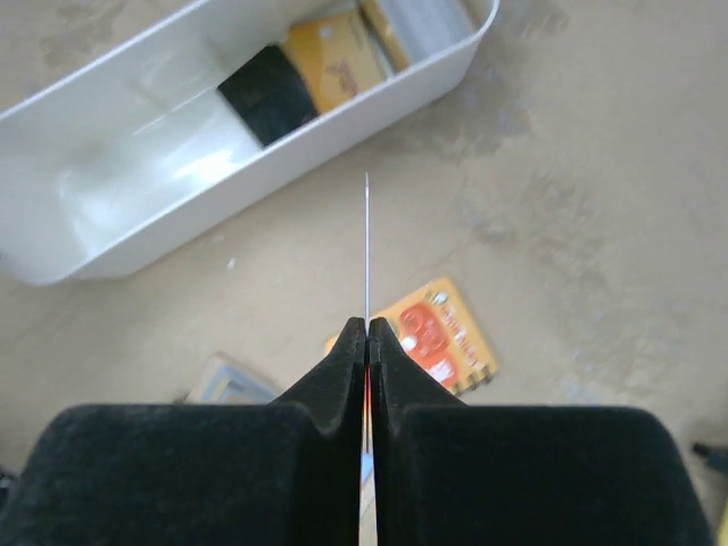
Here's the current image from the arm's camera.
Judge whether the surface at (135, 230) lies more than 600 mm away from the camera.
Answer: no
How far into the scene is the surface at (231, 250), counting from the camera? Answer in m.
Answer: around 0.338 m
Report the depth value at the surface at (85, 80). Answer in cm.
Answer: around 26.5 cm
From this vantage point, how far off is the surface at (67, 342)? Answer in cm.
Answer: around 34.1 cm
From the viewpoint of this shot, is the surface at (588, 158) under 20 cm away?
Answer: no
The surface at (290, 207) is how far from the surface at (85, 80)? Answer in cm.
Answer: around 14.8 cm
